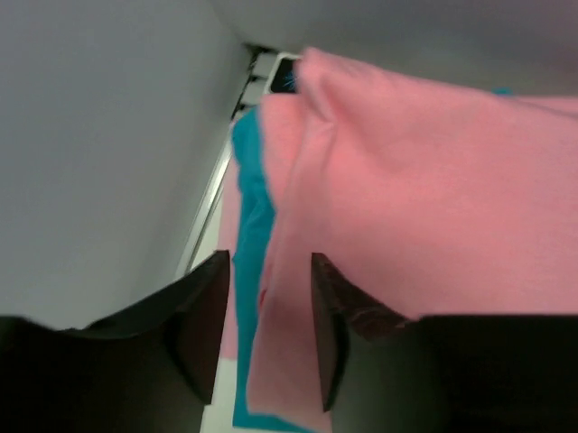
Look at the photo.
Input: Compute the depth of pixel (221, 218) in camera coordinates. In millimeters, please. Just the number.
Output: 312
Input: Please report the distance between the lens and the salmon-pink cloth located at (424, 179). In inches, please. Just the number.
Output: 7.1
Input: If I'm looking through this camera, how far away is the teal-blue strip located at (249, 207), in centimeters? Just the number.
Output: 21.9
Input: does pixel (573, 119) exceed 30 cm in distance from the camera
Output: Nope.
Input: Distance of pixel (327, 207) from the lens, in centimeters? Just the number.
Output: 18.2
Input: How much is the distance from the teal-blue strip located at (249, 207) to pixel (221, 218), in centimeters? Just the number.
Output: 9.9
